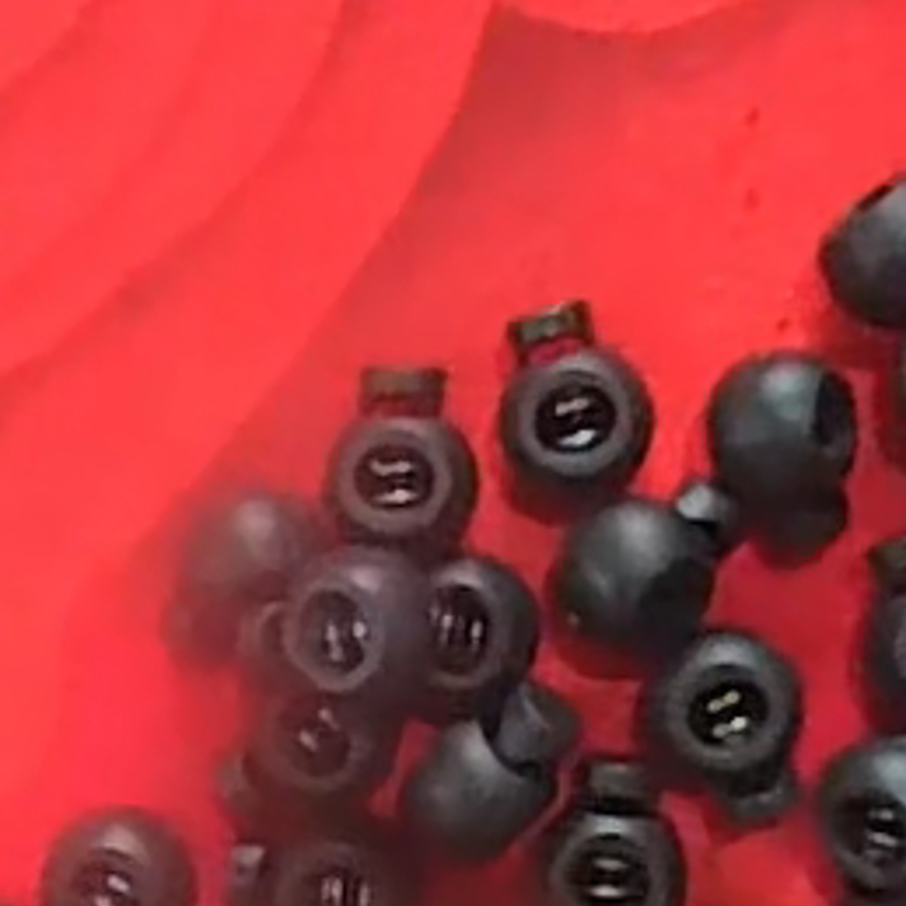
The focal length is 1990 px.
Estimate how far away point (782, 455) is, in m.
0.197
